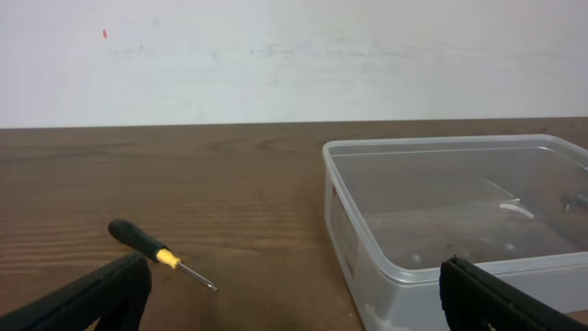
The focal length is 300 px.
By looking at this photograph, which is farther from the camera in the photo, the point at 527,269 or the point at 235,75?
the point at 235,75

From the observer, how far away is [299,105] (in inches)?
23.44

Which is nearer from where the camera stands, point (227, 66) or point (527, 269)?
point (527, 269)

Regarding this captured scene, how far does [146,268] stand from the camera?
0.315 ft

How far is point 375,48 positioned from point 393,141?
291 millimetres

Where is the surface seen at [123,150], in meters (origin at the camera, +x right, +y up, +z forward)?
(-0.288, 0.026, 0.494)

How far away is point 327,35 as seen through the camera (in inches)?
20.90

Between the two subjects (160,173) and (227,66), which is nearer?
(160,173)

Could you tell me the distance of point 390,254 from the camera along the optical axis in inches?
12.81

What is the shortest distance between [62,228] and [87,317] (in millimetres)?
346

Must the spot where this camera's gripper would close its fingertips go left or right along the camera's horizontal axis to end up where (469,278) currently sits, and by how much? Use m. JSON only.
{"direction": "right", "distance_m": 0.048}

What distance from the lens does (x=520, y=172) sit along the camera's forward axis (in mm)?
394

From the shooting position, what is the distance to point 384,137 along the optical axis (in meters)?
0.581

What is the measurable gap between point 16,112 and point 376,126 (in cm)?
67.4

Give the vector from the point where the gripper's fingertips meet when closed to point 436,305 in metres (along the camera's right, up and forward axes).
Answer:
(0.099, -0.063, 0.111)

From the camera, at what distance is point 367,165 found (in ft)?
1.149

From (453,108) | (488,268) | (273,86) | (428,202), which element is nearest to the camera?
(488,268)

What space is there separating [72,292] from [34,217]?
1.264ft

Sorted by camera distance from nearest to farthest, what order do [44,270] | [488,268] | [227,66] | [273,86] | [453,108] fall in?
1. [488,268]
2. [44,270]
3. [227,66]
4. [273,86]
5. [453,108]

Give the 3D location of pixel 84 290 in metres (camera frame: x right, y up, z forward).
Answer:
(-0.049, -0.029, 0.069)

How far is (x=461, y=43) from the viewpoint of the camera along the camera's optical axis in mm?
584

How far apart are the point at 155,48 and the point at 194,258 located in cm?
37.4

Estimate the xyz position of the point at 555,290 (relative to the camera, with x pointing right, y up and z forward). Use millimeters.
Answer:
(197, -94, 225)

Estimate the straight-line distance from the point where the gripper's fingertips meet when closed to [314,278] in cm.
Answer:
21.6

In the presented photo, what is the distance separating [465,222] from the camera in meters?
0.377

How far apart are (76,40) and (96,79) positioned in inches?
2.52

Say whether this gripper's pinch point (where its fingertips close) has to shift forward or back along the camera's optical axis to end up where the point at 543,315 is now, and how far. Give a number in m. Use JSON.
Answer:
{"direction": "back", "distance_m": 0.036}
